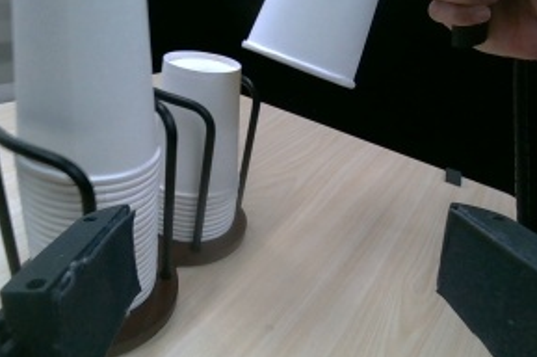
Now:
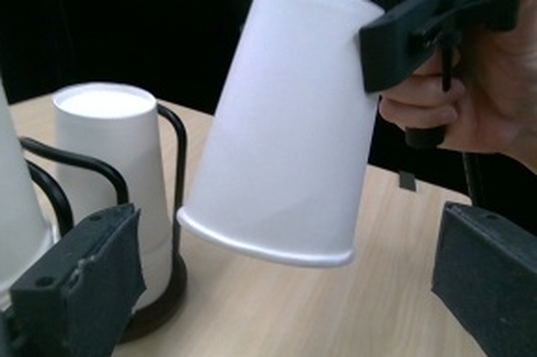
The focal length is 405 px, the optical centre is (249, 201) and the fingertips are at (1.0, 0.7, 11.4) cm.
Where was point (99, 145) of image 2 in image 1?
[196, 93]
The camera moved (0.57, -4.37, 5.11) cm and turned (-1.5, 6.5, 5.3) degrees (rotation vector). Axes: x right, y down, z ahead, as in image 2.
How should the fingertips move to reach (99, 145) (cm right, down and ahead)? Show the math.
Match in image 1: (196, 93)
Lens distortion: small
With the camera's turn undone = (196, 93) rotated by (1.5, -6.5, -5.3) degrees = (137, 87)
Parallax in y = 87 - 145 = -58 px
Pixels from centre = 87 - 201 = -114 px
Depth = (focal length × move down - pixels from centre × move ahead) / parallax = (405 × (-4.37) - (-114) × 5.11) / (-58) = (-1769.85 - (-582.54)) / (-58) = -1187.31 / (-58) = 20.5 cm
Right of the camera = (x - centre x) × depth / focal length = (99 - 249) × 20.5 / 405 = -7.6 cm
Down from the camera = (y - centre y) × depth / focal length = (145 - 201) × 20.5 / 405 = -2.8 cm
Offset = (right, down, depth) - fingertips = (-7.6, -2.8, 20.5) - (1.0, 0.7, 11.4) = (-8.6, -3.5, 9.1) cm
If I closed now, would that point be between the fingertips? no
